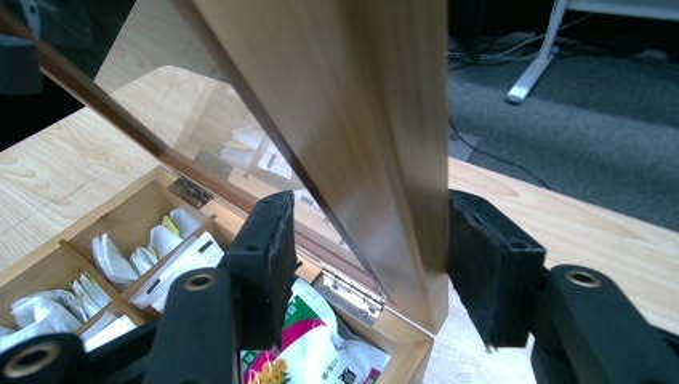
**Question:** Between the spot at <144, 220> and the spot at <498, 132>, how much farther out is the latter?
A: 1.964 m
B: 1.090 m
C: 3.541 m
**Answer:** B

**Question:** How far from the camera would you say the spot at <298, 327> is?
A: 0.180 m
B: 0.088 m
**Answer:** A

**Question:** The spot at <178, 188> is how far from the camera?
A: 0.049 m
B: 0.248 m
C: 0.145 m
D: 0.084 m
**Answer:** B

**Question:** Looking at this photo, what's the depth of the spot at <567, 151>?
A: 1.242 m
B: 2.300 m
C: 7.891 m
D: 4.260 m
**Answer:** A

